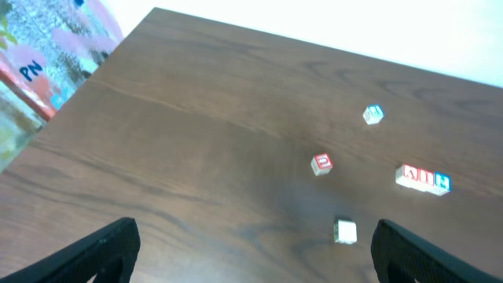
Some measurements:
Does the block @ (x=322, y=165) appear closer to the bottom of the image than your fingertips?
No.
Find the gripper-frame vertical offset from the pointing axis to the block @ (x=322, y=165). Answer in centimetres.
down by 19.4
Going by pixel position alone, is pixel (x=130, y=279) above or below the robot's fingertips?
Below.
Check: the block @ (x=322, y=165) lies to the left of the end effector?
No.
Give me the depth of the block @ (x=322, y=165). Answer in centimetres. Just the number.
50.8
